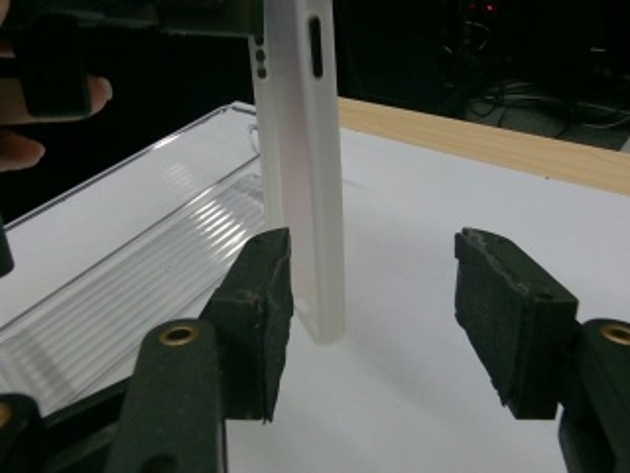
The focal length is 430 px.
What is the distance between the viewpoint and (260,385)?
0.247 ft

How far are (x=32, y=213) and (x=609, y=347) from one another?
501mm

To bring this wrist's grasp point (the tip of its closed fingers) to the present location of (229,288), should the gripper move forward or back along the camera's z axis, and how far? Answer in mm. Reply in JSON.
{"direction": "back", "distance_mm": 35}

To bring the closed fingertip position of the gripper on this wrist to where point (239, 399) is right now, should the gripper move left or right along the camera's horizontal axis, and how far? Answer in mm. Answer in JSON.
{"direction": "left", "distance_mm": 29}

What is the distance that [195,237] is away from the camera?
0.36m

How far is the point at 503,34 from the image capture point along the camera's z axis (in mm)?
1675

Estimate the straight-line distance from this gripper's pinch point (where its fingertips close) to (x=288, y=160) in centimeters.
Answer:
8.6

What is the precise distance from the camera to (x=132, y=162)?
1.605 feet

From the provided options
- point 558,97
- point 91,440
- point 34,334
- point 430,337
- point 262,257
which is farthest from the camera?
point 558,97

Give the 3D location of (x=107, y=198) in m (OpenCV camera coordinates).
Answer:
(-0.207, -0.039, 0.439)

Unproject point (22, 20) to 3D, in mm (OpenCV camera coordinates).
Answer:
(-83, -61, 126)

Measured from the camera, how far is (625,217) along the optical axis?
0.964 ft

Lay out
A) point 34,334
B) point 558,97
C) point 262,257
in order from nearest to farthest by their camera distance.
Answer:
point 262,257
point 34,334
point 558,97

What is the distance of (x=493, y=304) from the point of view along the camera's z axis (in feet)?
0.27

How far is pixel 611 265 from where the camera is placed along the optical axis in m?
0.27

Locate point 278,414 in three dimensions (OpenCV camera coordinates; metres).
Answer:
(-0.020, 0.098, 0.236)

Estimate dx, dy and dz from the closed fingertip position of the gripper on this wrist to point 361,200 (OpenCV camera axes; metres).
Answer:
(0.025, -0.038, 0.254)

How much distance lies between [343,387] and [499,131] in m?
0.34

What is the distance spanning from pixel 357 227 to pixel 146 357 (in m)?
0.28

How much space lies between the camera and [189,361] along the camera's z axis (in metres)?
0.06

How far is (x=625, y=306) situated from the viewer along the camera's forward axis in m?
0.24

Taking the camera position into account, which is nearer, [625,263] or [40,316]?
[625,263]

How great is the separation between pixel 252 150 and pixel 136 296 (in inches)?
8.06

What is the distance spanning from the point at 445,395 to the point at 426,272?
9.0 cm

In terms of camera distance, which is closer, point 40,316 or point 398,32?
point 40,316

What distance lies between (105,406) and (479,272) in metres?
0.07

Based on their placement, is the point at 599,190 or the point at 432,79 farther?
the point at 432,79
